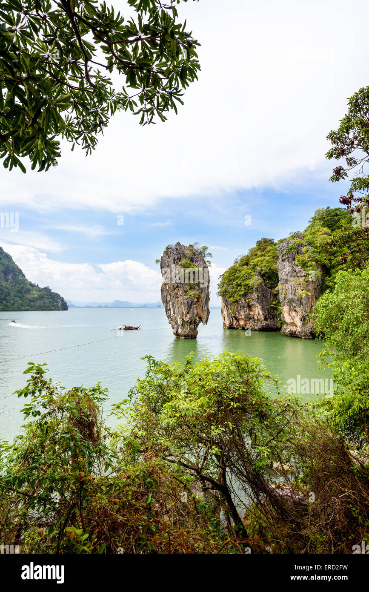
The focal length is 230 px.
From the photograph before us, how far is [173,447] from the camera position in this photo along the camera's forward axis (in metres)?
3.22

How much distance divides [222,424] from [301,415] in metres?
1.67

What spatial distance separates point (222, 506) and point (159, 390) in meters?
1.89

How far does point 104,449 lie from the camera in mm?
2277

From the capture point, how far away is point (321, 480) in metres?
3.22

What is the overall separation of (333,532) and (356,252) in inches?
195

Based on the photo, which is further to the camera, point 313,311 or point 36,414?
point 313,311

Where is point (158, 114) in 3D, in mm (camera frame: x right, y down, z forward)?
(-217, -1518, 1890)

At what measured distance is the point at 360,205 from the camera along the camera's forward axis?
4.81 meters

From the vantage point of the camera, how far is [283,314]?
2844 centimetres

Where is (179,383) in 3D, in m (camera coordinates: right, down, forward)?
(-0.09, 1.56, 4.02)

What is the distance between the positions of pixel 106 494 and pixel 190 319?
83.0ft

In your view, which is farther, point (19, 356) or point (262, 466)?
point (19, 356)

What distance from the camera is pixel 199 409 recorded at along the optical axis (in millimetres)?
2949

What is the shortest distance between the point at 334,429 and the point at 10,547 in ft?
14.7

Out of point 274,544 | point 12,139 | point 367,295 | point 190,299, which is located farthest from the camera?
point 190,299

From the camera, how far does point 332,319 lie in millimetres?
8203

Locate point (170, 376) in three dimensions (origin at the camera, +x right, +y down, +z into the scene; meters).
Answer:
(-0.26, 1.53, 4.29)

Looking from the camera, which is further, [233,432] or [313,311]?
[313,311]

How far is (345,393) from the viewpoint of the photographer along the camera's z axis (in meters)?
4.02

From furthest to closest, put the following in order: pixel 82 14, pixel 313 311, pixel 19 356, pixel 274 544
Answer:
pixel 19 356 → pixel 313 311 → pixel 274 544 → pixel 82 14

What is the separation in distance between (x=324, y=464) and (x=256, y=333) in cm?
2993

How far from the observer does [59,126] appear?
64.7 inches
